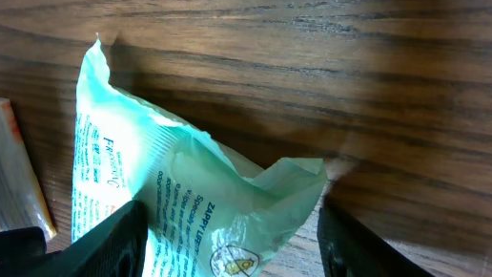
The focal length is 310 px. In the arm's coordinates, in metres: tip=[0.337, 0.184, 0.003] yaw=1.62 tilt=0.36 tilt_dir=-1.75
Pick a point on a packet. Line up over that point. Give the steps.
Packet: at (180, 182)
Going straight down, the gripper lands at: (234, 217)
Gap right in the picture ≈ -0.009 m
Gap up in the picture ≈ 0.018 m
Picture right, in the arm's axes = (cos(yaw), sin(yaw)) = (cos(1.62), sin(1.62)) = (-0.049, 0.999)
Picture up, in the arm's axes = (-sin(yaw), cos(yaw)) = (-0.999, -0.049)
Move = gap right × picture right + gap up × picture up = -0.009 × (-0.049, 0.999) + 0.018 × (-0.999, -0.049) = (-0.018, -0.010) m
Target = tip + move = (0.337, 0.184) + (-0.018, -0.010) = (0.319, 0.174) m
Length of the move = √((-0.018)² + (-0.010)²) = 0.021 m
Lined up before moving (within 0.02 m)? 0.021 ≥ 0.02, so no
